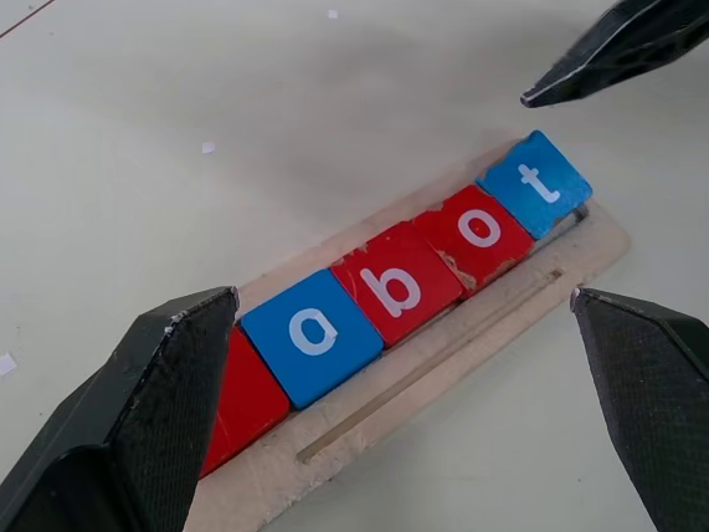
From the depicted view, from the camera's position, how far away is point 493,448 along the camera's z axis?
13.8cm

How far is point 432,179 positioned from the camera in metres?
0.19

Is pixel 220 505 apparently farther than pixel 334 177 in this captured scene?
No

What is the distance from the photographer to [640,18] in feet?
0.41

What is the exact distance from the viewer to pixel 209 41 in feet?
0.69

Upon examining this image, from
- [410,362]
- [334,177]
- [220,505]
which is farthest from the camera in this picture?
[334,177]

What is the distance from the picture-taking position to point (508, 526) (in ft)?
0.42

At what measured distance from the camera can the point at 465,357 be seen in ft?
0.49

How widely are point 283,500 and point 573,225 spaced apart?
0.13 m

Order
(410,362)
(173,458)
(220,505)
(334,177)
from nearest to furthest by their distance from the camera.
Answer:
(173,458) → (220,505) → (410,362) → (334,177)

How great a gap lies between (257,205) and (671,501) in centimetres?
14.4

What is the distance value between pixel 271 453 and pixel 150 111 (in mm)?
136

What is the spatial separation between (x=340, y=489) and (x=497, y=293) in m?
0.08

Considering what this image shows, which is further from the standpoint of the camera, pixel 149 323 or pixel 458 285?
pixel 458 285

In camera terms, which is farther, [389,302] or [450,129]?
[450,129]

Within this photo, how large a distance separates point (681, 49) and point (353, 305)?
117 mm

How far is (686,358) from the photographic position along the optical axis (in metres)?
0.07

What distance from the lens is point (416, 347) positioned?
0.15m

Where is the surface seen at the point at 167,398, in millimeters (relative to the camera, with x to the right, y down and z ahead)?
(-27, 19, 70)

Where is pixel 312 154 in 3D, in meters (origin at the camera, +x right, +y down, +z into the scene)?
(-0.016, -0.042, 0.188)

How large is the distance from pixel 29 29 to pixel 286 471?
206 millimetres

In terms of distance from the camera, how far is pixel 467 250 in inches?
6.35

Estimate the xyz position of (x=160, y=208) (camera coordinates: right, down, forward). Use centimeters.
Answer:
(-6.7, -2.0, 17.1)
